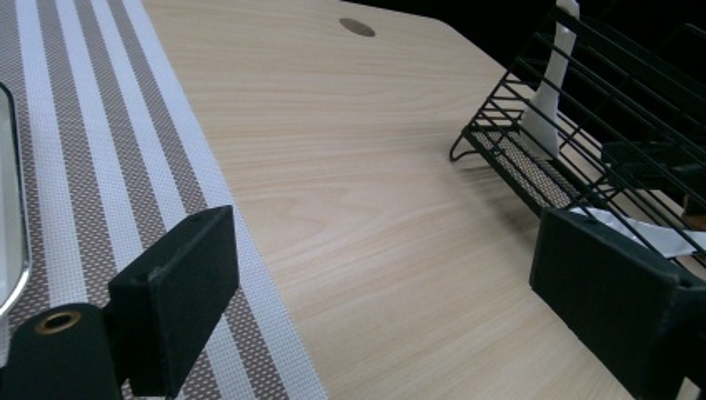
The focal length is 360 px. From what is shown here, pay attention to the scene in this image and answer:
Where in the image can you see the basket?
[583, 107]

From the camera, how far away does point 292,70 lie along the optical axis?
1.062 ft

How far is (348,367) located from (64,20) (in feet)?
1.000

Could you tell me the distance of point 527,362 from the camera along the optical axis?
194 mm

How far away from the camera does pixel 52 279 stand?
0.462ft

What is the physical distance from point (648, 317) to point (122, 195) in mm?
202

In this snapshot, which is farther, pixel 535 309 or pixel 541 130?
pixel 541 130

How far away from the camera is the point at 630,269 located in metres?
0.069

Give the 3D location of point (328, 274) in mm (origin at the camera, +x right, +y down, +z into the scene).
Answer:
(-13, 38, 188)

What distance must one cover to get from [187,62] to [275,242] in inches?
6.95

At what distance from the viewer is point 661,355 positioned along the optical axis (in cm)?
6.5

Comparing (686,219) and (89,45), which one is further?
(686,219)

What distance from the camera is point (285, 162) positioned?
236 millimetres

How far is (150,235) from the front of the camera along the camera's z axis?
0.167m

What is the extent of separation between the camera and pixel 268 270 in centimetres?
17.7

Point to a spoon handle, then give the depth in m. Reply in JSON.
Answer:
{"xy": [553, 75], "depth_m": 0.243}

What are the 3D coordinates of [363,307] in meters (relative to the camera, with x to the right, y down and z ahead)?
(0.005, 0.054, 0.182)

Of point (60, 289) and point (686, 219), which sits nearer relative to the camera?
point (60, 289)

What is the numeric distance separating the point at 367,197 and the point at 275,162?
0.064 metres
